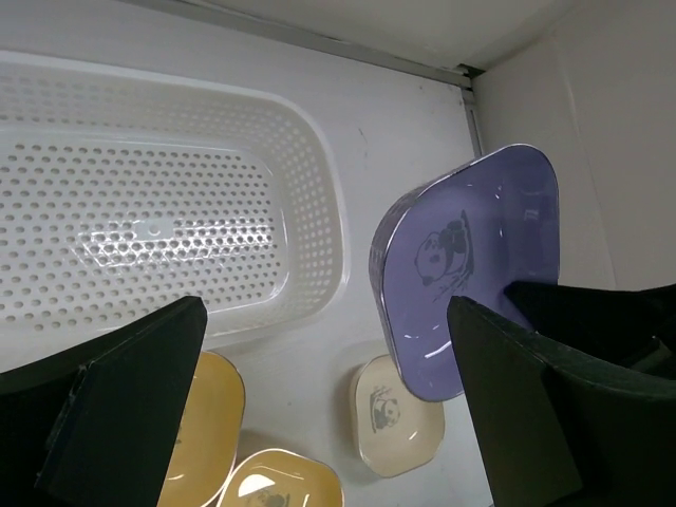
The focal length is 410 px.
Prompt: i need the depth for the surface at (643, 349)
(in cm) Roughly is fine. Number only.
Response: 23

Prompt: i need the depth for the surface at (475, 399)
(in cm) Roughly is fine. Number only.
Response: 12

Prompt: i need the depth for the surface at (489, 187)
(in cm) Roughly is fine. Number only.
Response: 26

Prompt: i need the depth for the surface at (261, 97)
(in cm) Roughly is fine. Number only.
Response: 41

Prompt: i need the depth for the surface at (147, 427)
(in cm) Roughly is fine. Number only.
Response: 11

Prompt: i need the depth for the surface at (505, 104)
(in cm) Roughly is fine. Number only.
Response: 79

